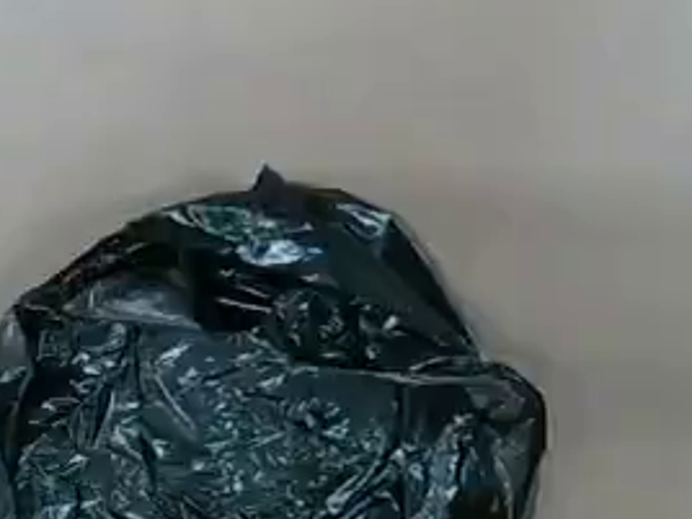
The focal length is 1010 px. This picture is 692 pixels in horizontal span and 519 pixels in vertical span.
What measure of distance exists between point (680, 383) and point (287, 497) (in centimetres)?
25.7

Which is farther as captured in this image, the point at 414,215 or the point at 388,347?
the point at 414,215

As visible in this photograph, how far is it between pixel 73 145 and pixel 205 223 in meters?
0.111

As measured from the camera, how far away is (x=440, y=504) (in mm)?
619

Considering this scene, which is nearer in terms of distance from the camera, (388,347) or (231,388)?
(388,347)

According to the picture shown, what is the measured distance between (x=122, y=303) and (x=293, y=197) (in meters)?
0.107

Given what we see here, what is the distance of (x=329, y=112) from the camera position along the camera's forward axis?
1.934 feet

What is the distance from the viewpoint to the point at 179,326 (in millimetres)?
508

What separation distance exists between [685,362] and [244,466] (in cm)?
28.4

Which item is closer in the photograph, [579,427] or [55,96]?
[55,96]

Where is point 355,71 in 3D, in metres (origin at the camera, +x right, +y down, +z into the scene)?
(0.004, -0.107, 0.587)

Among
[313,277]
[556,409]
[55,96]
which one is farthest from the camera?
[556,409]

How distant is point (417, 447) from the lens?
2.032ft

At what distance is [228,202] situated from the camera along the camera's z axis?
0.544m

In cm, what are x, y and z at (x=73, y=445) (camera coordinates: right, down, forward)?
(-16.7, 11.4, 59.9)

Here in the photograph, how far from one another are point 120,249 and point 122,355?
0.090 metres

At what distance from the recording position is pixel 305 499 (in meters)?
0.621

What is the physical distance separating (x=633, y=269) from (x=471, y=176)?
0.385 ft

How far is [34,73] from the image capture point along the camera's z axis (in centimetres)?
57.1

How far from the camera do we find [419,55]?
1.930 ft

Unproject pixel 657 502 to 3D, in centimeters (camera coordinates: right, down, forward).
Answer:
(20.2, 15.8, 65.2)

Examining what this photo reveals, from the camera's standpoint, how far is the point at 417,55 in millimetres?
588

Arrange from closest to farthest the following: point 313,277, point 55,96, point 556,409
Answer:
1. point 313,277
2. point 55,96
3. point 556,409
